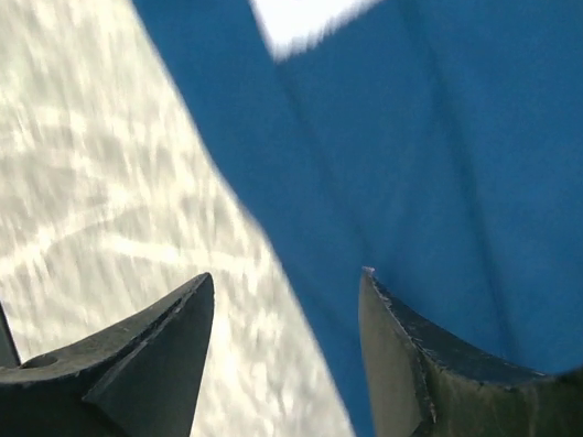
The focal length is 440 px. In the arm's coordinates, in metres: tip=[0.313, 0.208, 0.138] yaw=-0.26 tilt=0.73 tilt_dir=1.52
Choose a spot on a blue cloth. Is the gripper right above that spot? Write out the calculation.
Blue cloth: pixel (451, 146)
Where the gripper would land: (331, 228)
Error right in the picture ~ 0.070 m
Error up in the picture ~ 0.051 m
Picture right, in the arm's axes = (cos(yaw), sin(yaw)) = (cos(-0.26), sin(-0.26)) = (0.966, -0.257)
Picture up, in the arm's axes = (-sin(yaw), cos(yaw)) = (0.257, 0.966)
Move = error right * picture right + error up * picture up = 0.070 * (0.966, -0.257) + 0.051 * (0.257, 0.966) = (0.081, 0.031) m
New position = tip + move = (0.313, 0.208) + (0.081, 0.031) = (0.394, 0.239) m
Distance to move = sqrt(0.081**2 + 0.031**2) = 0.087 m
Lined up (within 0.02 m)? 0.087 >= 0.02, so no
